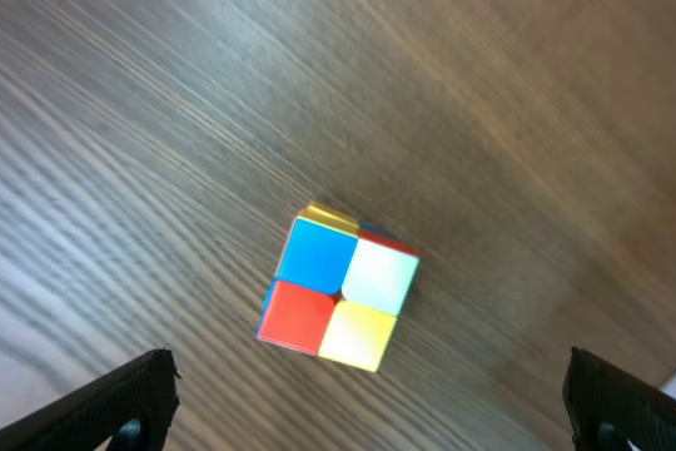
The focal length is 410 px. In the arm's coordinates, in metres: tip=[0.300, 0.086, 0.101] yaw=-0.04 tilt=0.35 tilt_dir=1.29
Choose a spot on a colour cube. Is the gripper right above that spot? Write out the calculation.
Colour cube: at (337, 293)
Spot straight below the gripper: (356, 295)
Error right in the image ≈ -0.007 m
Error up in the image ≈ 0.001 m
Image right, in the arm's axes = (cos(yaw), sin(yaw)) = (cos(-0.04), sin(-0.04)) = (0.999, -0.040)
Image up, in the arm's axes = (-sin(yaw), cos(yaw)) = (0.040, 0.999)
Move = error right · image right + error up · image up = -0.007 · (0.999, -0.040) + 0.001 · (0.040, 0.999) = (-0.007, 0.001) m
Target = tip + move = (0.300, 0.086) + (-0.007, 0.001) = (0.293, 0.087) m
Length of the move = √((-0.007)² + 0.001²) = 0.007 m
Lined up (within 0.02 m)? 0.007 < 0.02, so yes
